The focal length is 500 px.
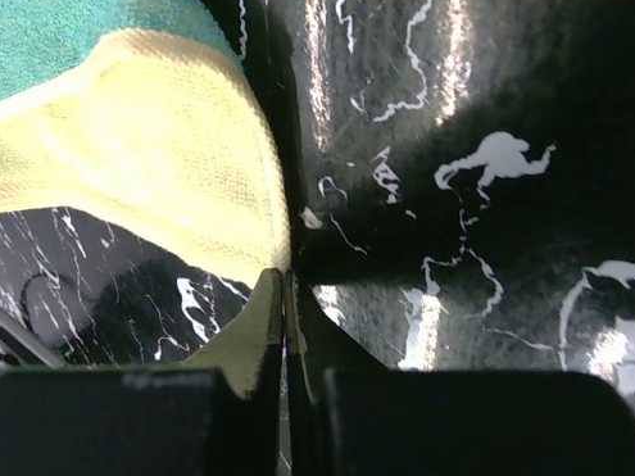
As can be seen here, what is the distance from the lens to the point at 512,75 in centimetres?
8.6

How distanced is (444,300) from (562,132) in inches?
2.01

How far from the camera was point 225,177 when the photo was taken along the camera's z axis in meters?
0.141

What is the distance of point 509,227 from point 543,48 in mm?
36

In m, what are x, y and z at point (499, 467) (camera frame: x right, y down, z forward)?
(0.011, 0.014, 0.031)

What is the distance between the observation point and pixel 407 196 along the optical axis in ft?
0.371

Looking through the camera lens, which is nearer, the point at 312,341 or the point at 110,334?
the point at 312,341

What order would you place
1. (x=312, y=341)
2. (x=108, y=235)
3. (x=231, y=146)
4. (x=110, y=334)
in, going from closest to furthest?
(x=312, y=341) → (x=231, y=146) → (x=108, y=235) → (x=110, y=334)

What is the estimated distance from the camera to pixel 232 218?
0.150 metres

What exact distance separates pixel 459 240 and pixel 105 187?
0.133m

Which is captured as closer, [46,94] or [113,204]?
[46,94]

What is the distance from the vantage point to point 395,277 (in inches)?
5.10

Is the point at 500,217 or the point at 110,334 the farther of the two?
the point at 110,334

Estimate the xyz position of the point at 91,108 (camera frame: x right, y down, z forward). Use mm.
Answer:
(-72, -41, 154)

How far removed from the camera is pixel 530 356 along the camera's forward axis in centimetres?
11.8

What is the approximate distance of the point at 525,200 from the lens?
0.097 m

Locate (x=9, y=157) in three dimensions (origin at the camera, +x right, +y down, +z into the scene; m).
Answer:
(-0.126, -0.033, 0.197)

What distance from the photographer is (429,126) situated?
100mm

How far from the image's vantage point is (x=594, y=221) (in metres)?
0.092

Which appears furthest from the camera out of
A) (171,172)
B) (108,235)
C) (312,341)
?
(108,235)

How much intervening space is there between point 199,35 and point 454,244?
75 mm

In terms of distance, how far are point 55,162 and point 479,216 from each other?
0.161 m

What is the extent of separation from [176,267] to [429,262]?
0.379 ft
